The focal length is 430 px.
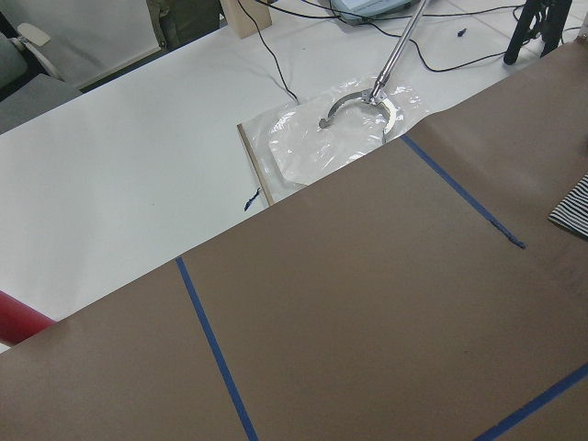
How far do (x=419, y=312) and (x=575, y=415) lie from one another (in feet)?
0.608

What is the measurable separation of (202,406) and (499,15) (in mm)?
1016

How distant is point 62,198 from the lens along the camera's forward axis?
90.0cm

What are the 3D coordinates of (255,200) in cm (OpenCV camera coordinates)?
(-7.3, -4.2, 80.3)

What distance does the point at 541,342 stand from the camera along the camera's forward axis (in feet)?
1.584

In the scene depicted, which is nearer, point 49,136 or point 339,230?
point 339,230

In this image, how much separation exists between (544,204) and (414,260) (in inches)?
7.59

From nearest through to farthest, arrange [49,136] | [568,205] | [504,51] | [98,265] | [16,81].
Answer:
[568,205] < [98,265] < [504,51] < [49,136] < [16,81]

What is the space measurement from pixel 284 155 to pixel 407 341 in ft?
1.501

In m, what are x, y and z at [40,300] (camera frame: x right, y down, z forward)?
(-0.455, 0.140, 0.766)

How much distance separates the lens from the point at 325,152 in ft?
2.729

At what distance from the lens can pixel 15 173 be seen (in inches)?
38.38

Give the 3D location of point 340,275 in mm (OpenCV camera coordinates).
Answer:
(62, 70, 577)

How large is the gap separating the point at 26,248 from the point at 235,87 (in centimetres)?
56.0

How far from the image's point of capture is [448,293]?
1.755 ft

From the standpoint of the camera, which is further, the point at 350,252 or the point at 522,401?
the point at 350,252

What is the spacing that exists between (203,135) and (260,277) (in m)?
0.452

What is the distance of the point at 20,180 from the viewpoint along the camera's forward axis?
3.142 feet

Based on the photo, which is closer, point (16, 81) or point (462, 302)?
point (462, 302)

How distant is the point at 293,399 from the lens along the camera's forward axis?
0.500 m

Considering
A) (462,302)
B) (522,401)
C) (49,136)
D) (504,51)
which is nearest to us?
(522,401)

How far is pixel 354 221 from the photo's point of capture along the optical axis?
620 millimetres

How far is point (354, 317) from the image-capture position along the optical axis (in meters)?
0.541
